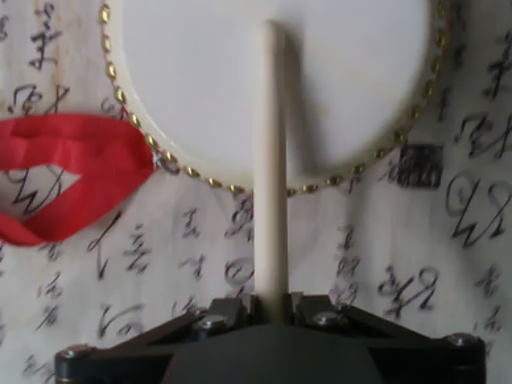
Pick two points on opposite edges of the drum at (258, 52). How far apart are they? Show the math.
Physical size ≈ 16.1 cm
Edges: (103, 52), (444, 52)
Size in the image = 444 − 103 = 341 px
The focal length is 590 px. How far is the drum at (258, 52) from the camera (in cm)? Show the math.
Depth = focal length × physical size ÷ size in the image = 590 × 16.1 ÷ 341 = 27.9 cm
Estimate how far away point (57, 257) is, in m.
0.419
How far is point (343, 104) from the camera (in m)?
0.279
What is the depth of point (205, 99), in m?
0.280
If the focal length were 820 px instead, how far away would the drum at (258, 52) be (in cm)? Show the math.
Depth = focal length × physical size ÷ size in the image = 820 × 16.1 ÷ 341 = 38.7 cm
